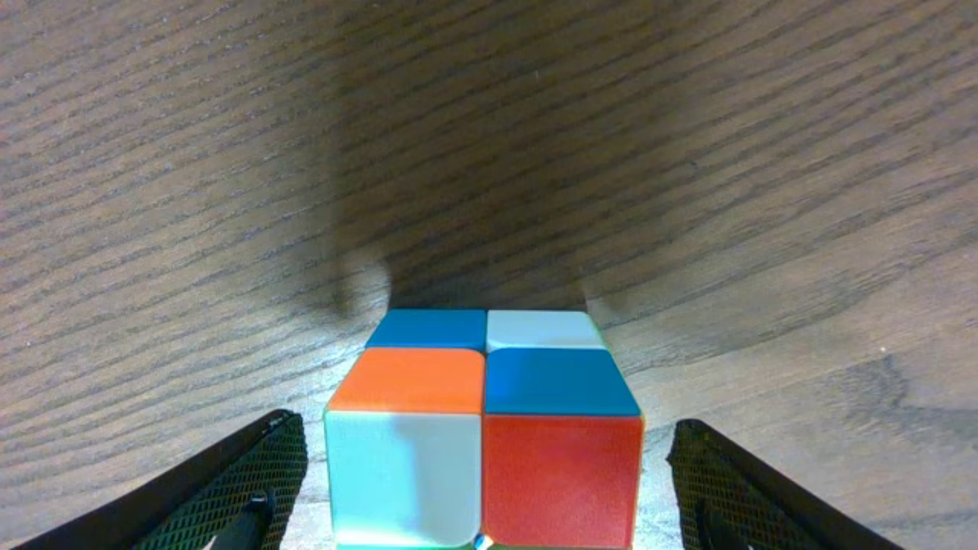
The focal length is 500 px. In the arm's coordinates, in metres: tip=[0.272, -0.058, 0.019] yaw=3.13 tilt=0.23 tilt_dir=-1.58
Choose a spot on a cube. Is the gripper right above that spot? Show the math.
Cube: at (482, 436)
Going straight down, the gripper lands at: (483, 454)
Gap right in the picture: about 0.000 m
Gap up in the picture: about 0.014 m
Picture right, in the arm's axes = (cos(yaw), sin(yaw)) = (cos(3.13), sin(3.13)) = (-1.000, 0.012)
Picture up, in the arm's axes = (-sin(yaw), cos(yaw)) = (-0.012, -1.000)
Move = gap right * picture right + gap up * picture up = 0.000 * (-1.000, 0.012) + 0.014 * (-0.012, -1.000) = (0.000, -0.014) m
Goal = tip + move = (0.272, -0.058) + (0.000, -0.014) = (0.272, -0.072) m
Length of the move = sqrt(0.000^2 + (-0.014)^2) = 0.014 m
Lined up (within 0.02 m)? 0.014 < 0.02, so yes
